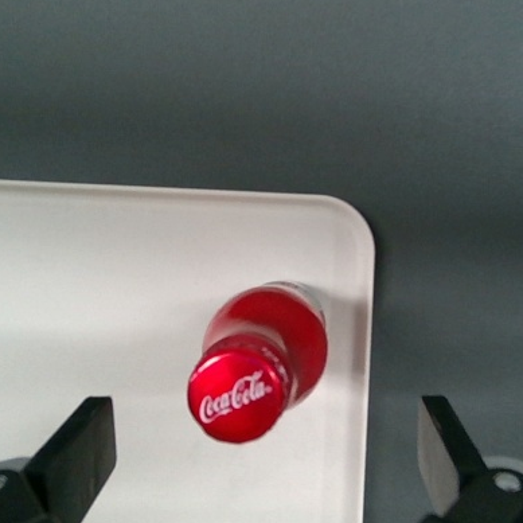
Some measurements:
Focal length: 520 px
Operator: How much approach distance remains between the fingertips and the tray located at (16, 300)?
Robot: The remaining forward travel before the fingers are even with the tray located at (16, 300) is 17.1cm.
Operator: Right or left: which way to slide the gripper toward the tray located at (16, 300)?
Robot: To center on the tray located at (16, 300), the arm must translate left.
